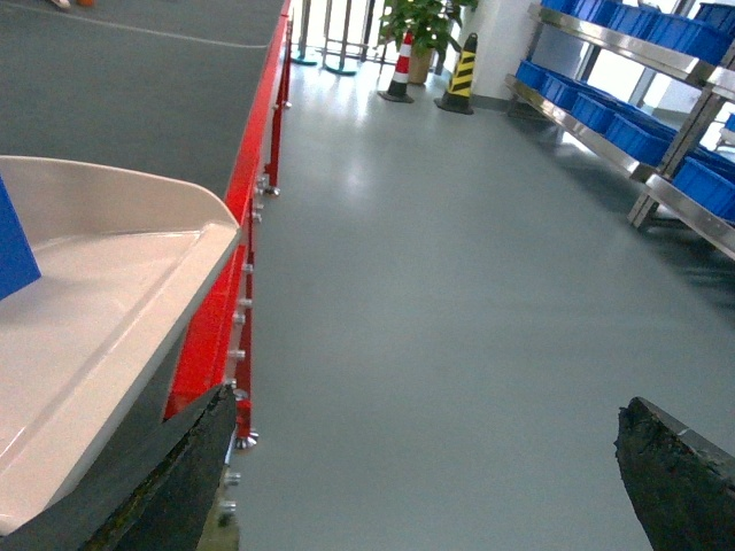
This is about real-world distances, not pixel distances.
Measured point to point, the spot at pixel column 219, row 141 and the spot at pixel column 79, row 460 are 71.3 cm apart.
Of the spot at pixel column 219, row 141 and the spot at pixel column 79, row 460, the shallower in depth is the spot at pixel column 79, row 460.
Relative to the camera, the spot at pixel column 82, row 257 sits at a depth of 28.9 cm.
